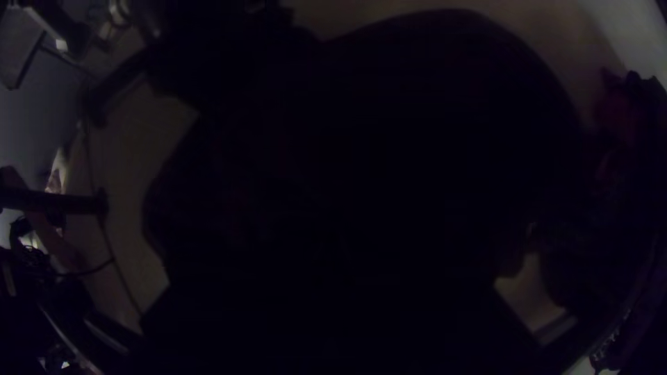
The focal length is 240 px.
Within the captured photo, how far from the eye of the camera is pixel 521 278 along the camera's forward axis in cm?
12.7

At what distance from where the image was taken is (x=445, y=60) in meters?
0.129

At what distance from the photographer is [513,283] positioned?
0.408 feet

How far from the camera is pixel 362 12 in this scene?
181 mm

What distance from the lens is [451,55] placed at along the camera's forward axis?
0.128 meters

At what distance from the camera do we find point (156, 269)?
0.190m

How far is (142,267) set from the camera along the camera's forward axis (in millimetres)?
195

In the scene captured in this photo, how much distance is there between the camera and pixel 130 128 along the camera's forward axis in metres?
0.226

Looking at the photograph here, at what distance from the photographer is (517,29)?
0.500 ft
